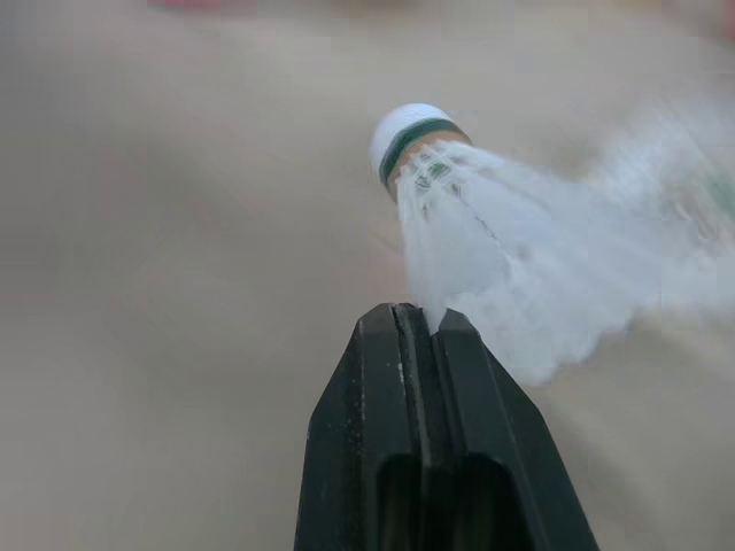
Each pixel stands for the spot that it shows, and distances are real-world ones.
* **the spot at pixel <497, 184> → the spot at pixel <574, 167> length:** 2.9 in
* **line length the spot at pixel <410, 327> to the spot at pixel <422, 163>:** 2.4 in
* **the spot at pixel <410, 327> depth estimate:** 3.0 in
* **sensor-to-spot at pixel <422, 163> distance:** 4.8 in
